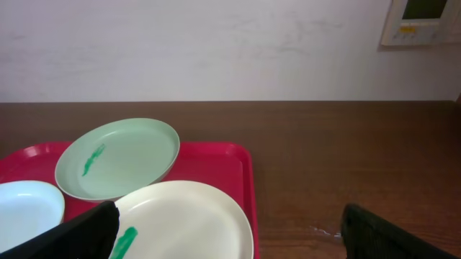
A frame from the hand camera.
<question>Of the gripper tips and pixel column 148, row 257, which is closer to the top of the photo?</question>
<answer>The gripper tips</answer>
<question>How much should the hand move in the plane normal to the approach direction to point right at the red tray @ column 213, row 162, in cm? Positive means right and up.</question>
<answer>[-2.6, -14.3]</answer>
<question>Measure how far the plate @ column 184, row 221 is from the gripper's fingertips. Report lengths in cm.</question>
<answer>21.4</answer>
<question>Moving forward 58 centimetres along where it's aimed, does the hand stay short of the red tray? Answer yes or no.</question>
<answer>No</answer>
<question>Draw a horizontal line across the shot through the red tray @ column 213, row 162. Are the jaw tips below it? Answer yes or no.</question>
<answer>Yes</answer>
